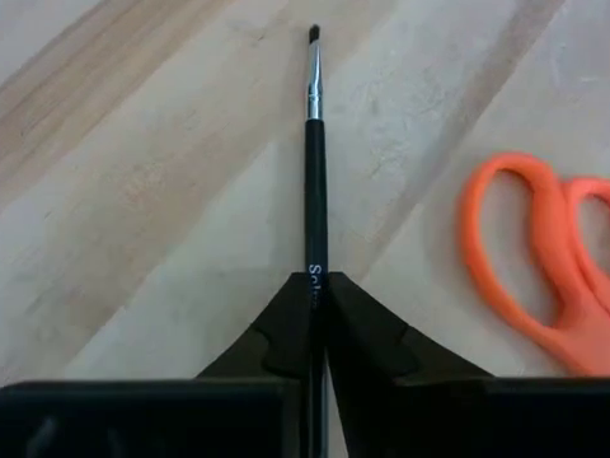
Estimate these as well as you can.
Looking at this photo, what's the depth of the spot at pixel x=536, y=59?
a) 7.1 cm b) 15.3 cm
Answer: b)
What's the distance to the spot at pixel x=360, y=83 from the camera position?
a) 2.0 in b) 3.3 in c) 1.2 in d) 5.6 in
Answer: d)
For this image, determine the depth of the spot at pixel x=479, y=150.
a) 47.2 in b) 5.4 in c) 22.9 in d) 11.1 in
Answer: b)
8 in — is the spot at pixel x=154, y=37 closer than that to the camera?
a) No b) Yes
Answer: b)
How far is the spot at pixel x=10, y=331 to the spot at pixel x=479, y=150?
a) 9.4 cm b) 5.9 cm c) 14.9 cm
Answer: c)
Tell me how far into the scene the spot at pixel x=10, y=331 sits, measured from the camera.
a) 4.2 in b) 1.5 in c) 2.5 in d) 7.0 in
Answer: a)
